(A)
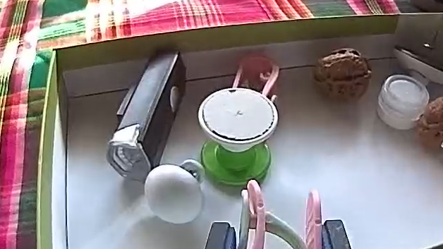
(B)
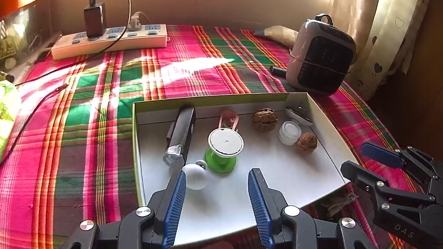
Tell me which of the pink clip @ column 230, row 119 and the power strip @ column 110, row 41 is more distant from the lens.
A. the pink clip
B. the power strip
B. the power strip
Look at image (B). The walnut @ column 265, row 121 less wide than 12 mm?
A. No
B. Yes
A. No
